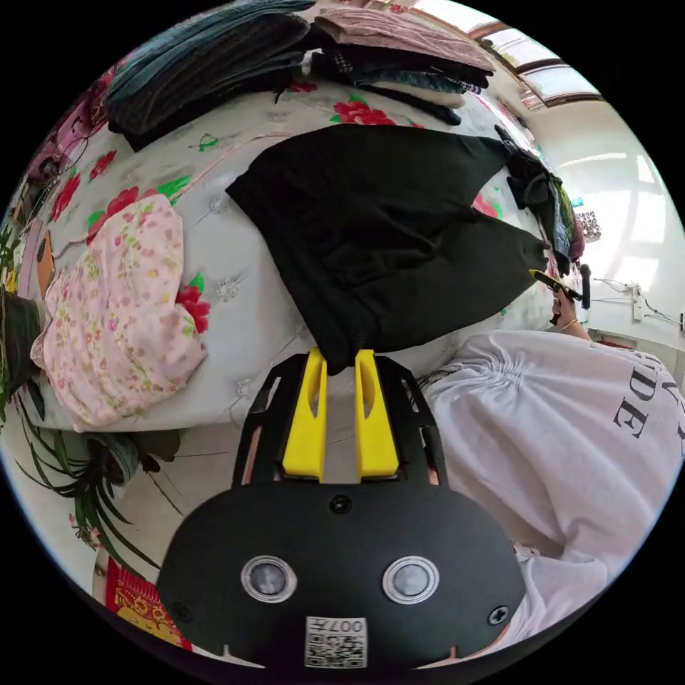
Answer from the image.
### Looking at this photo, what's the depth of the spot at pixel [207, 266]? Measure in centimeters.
about 27.8 centimeters

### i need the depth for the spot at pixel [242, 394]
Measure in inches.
about 12.5 inches

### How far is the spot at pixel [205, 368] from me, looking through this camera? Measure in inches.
about 11.4 inches

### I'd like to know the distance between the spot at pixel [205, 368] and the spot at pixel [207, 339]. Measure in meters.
about 0.049 meters

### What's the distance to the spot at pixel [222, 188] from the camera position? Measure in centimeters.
about 25.9 centimeters

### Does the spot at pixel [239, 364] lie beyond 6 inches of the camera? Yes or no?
yes

